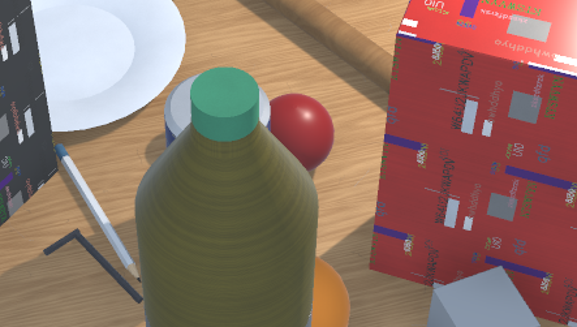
What's the depth of the hex key located at (x=98, y=258) in this frame?
90.8 cm.

Is the pencil located at (x=97, y=211) nearer to the camera than the bottle located at (x=227, y=271), or the other way round?
The bottle.

How far away from the viewer does the point at (x=203, y=313) sit?
64.6 cm.

Which one's further back, the point at (x=108, y=188) or the point at (x=442, y=180)?
The point at (x=108, y=188).

Along the viewing direction, how far away is the point at (x=420, y=291)?
90.3 cm.

Looking at this photo, what's the depth of the point at (x=512, y=227)?
83.3 cm.

